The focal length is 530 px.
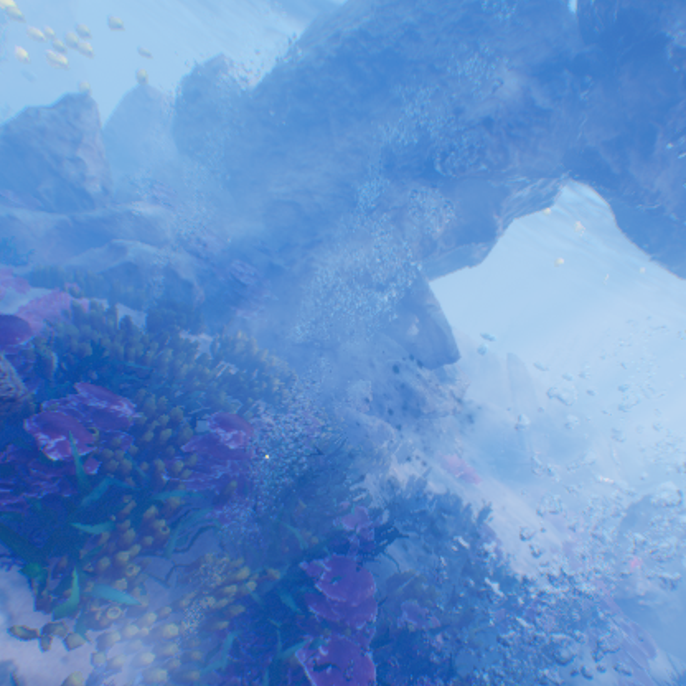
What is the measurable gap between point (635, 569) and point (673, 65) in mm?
12735

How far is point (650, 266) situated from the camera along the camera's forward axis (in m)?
33.9

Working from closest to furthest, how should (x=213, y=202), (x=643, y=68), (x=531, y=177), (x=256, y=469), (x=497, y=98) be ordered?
1. (x=256, y=469)
2. (x=643, y=68)
3. (x=497, y=98)
4. (x=531, y=177)
5. (x=213, y=202)

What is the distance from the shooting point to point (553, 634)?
407 inches

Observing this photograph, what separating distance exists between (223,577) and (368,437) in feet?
28.0

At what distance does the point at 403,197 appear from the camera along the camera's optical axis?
15537 millimetres

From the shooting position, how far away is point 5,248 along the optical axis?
14.2 meters

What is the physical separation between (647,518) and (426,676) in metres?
11.9

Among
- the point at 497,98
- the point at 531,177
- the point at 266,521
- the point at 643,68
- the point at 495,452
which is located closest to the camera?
the point at 266,521

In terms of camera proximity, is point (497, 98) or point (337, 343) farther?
point (337, 343)

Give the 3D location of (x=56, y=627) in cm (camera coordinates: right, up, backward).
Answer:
(-292, -294, -537)

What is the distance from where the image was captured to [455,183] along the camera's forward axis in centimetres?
1559

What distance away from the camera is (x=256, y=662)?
6.39 meters

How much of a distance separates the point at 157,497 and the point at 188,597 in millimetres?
1249

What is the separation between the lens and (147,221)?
53.5 feet

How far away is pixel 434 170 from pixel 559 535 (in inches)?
588

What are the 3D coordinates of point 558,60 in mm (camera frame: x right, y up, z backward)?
(5362, 6889, -13474)

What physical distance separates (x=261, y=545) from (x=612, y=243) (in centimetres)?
3371

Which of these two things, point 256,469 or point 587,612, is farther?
point 587,612

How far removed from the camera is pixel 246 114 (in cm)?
1897

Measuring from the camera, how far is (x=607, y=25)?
38.8ft

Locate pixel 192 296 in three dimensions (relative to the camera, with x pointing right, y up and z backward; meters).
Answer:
(-3.95, 1.16, -14.66)

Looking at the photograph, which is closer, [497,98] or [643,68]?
[643,68]
